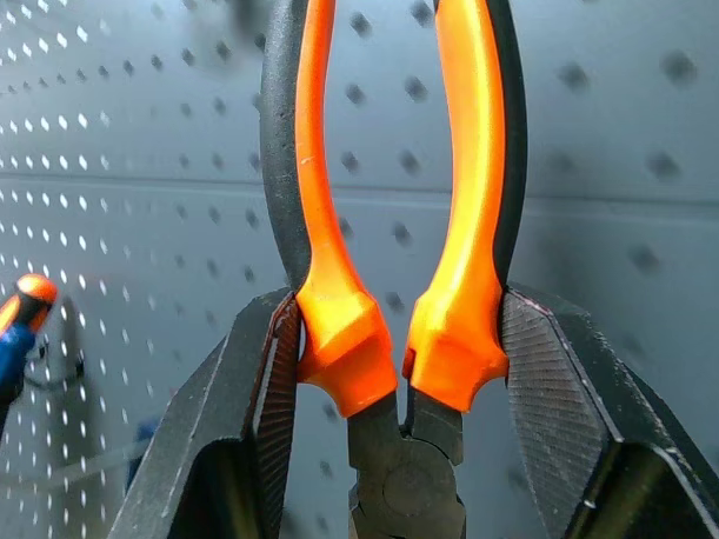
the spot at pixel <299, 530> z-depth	21 cm
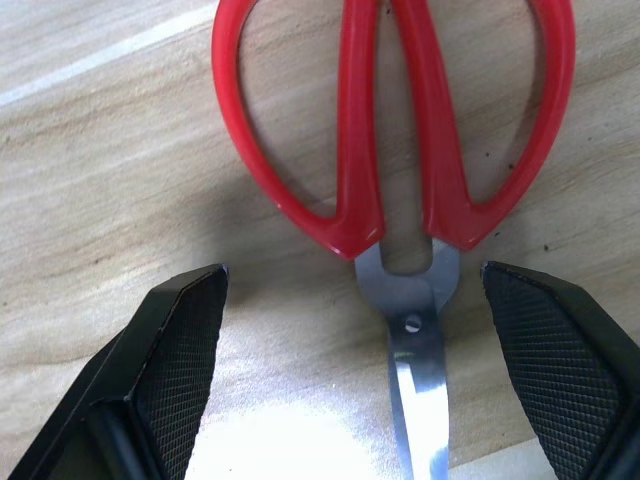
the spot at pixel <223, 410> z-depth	11 cm
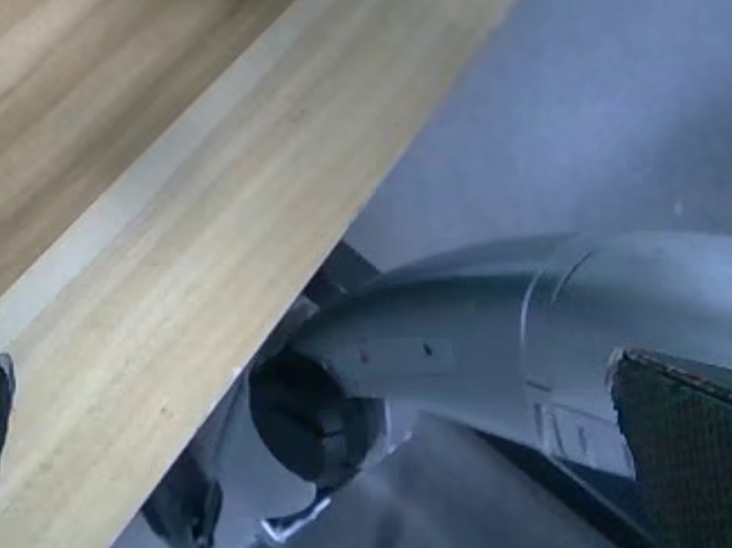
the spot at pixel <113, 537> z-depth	18 cm
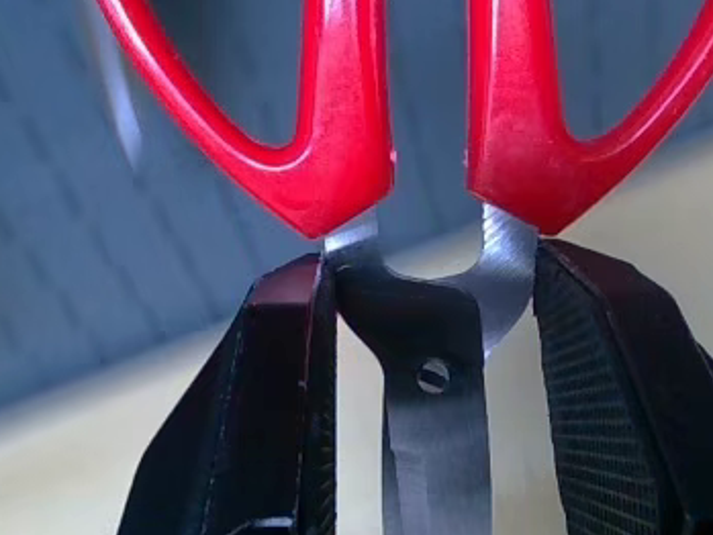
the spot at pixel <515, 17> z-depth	9 cm
